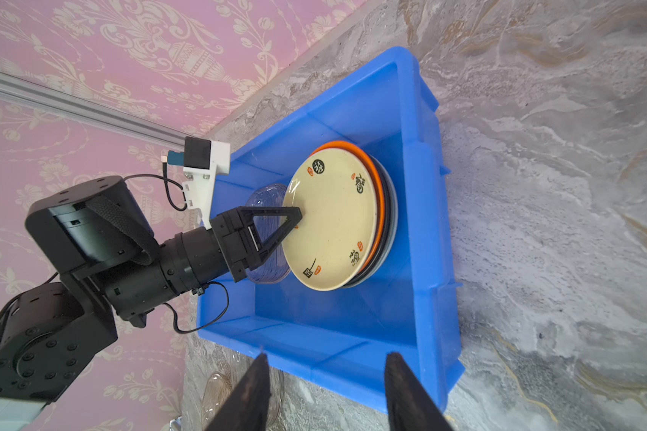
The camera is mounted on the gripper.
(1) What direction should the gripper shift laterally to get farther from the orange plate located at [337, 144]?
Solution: left
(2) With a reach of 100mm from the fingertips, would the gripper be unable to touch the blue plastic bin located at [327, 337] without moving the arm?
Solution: yes
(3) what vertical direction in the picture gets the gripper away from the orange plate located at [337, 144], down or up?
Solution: down
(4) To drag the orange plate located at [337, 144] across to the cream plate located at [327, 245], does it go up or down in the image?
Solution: down
